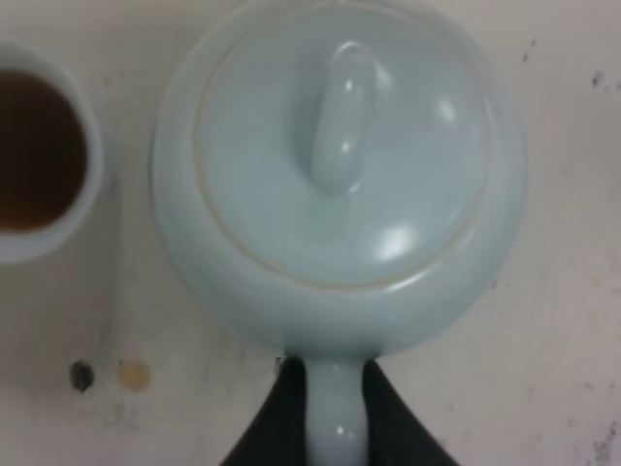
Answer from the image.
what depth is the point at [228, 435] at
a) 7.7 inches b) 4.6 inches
a
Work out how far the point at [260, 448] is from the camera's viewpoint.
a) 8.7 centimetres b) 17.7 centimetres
a
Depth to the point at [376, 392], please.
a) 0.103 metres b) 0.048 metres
a
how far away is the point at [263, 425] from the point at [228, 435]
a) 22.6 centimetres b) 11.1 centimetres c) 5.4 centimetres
b
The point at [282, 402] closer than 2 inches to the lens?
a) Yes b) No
b
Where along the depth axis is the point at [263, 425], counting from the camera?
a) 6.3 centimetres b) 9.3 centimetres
b
